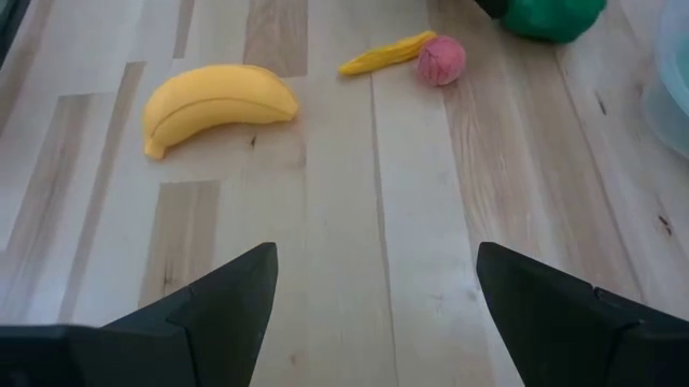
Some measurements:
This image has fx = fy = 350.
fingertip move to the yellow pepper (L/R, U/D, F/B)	Right by 0.024 m / up by 0.063 m / forward by 0.149 m
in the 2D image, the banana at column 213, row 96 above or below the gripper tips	Above
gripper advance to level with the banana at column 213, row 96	0.110 m
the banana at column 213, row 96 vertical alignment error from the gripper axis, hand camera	Up by 0.039 m
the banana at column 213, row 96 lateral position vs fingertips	Left by 0.086 m
